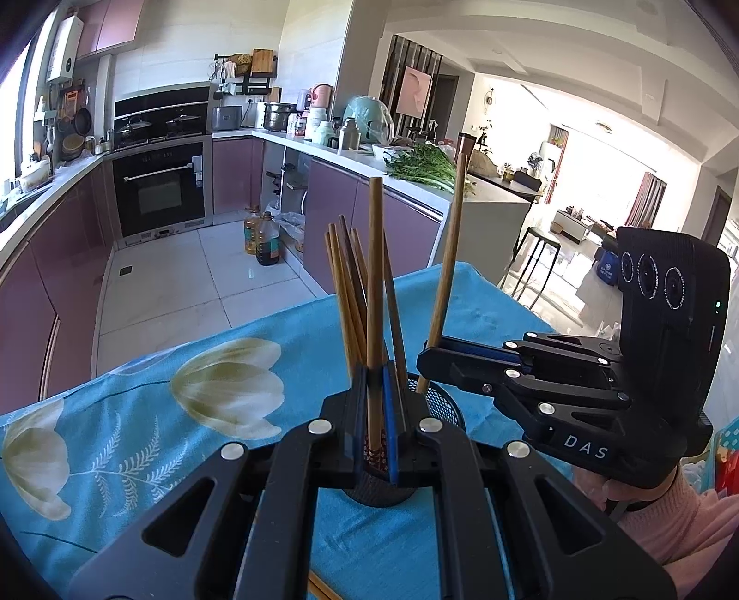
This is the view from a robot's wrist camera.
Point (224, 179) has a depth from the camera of 1.89 m.
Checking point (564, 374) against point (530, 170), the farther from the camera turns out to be point (530, 170).
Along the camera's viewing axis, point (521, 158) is 4.62 m out.
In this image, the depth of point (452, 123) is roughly 3.73 m.
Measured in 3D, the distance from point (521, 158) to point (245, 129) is 5.08 m.
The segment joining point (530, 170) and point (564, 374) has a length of 6.12 m.
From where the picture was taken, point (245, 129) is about 1.83 m away.
